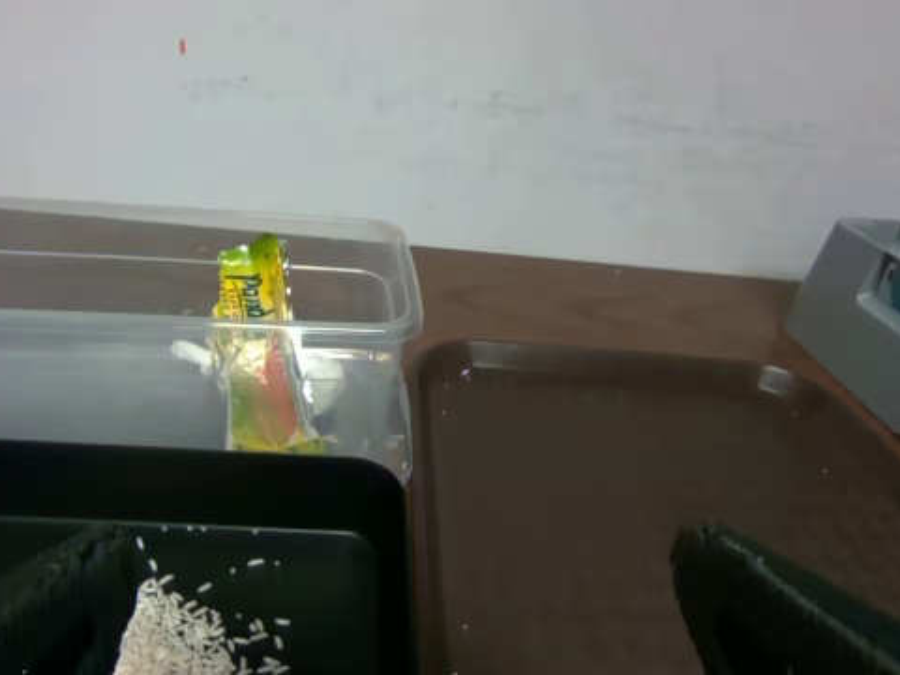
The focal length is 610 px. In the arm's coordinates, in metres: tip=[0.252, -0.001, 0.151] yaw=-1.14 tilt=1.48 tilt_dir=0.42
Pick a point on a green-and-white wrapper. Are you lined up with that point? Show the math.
Green-and-white wrapper: pixel (259, 347)
Spot straight below the gripper: below the picture
Offset right in the picture ≈ -0.058 m
Offset up in the picture ≈ 0.185 m
Picture right, in the arm's axes = (cos(yaw), sin(yaw)) = (cos(-1.14), sin(-1.14)) = (0.418, -0.909)
Picture up, in the arm's axes = (-sin(yaw), cos(yaw)) = (0.909, 0.418)
Move = offset right * picture right + offset up * picture up = -0.058 * (0.418, -0.909) + 0.185 * (0.909, 0.418) = (0.144, 0.130) m
Target = tip + move = (0.252, -0.001) + (0.144, 0.130) = (0.396, 0.129) m
Distance to move = sqrt(0.144^2 + 0.130^2) = 0.194 m
Lined up (within 0.02 m)? 0.194 >= 0.02, so no
